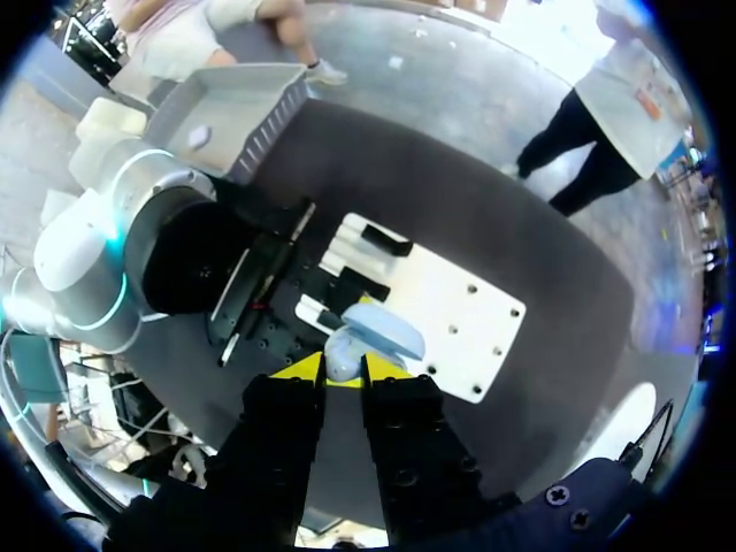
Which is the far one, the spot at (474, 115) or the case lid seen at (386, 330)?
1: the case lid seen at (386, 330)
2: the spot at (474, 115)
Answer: 2
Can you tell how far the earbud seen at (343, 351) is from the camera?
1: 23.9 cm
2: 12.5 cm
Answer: 2
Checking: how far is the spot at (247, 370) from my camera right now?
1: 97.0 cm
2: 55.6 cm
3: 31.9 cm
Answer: 3
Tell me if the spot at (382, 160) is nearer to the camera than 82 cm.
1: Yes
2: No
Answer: 1
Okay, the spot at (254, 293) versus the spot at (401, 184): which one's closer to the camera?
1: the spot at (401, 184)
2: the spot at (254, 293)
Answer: 2
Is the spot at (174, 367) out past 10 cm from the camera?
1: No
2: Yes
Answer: 2
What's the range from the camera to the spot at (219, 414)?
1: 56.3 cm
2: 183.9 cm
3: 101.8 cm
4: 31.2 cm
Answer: 4
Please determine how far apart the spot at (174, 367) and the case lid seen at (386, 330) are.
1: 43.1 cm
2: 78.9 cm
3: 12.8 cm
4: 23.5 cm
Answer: 1
